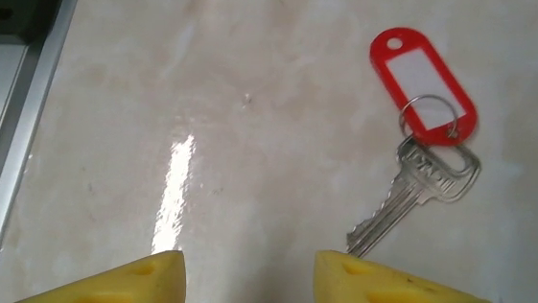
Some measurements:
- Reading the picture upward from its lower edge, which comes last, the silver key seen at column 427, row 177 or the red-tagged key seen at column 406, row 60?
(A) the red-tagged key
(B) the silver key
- (A) the red-tagged key
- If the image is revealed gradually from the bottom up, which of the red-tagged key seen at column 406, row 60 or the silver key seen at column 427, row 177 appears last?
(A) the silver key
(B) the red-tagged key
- (B) the red-tagged key
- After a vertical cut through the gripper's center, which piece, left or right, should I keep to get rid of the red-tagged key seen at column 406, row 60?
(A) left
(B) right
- (A) left
